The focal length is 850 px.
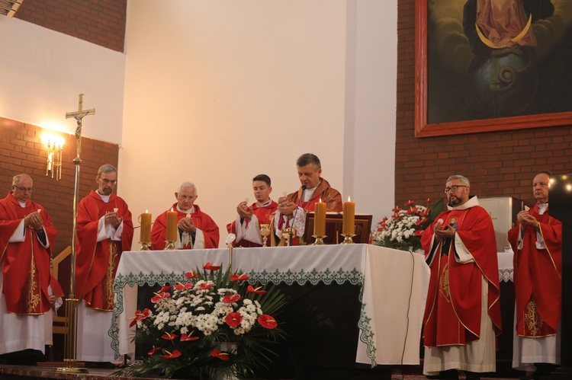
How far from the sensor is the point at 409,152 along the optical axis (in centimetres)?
1107

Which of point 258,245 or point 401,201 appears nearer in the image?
point 258,245

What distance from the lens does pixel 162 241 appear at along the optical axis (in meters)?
9.03

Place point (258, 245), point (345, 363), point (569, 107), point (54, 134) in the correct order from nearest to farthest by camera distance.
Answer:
point (345, 363)
point (258, 245)
point (569, 107)
point (54, 134)

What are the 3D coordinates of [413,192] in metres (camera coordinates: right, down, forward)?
(1.65, 0.03, 10.97)

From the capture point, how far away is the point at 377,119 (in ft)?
37.1

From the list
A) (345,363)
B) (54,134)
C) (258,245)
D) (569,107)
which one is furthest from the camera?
(54,134)

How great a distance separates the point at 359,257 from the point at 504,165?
4.92 metres

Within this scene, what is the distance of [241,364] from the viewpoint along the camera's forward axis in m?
6.12

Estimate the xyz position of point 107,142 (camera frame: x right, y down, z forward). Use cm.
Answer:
(-272, -73, 1296)

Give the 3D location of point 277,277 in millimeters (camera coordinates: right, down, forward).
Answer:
(-61, 665, 6453)

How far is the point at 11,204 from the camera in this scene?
9.55 metres

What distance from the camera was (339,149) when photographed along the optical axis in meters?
11.3

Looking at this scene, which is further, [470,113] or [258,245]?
[470,113]

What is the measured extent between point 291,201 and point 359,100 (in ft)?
13.9

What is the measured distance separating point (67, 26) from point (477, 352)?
312 inches

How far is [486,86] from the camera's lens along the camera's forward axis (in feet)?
34.8

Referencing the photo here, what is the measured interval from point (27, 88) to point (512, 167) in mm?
6607

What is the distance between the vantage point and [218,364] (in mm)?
6137

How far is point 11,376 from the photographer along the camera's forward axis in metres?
7.84

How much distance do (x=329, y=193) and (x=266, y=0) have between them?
559cm

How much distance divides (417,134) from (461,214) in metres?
2.85

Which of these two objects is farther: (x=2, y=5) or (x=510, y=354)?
(x=2, y=5)
